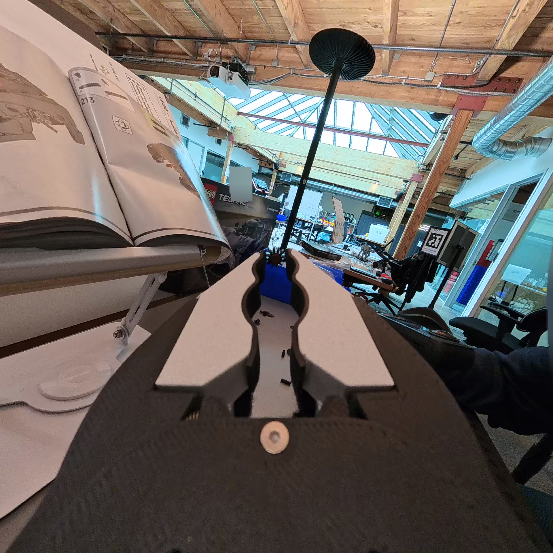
Query: How far away does the surface at (x=423, y=245) sit from the point where this was shot?
Result: It's 2622 mm away.
Query: So how far away from us is the surface at (x=443, y=14) in this picture?
Result: I'd estimate 2612 mm.
Query: How far is the surface at (x=414, y=335) from me, looking through this camera?
Result: About 224 mm.
Query: Let me know how far beyond the surface at (x=429, y=409) the surface at (x=49, y=75) sits along the viewing direction.
Result: By about 140 mm.
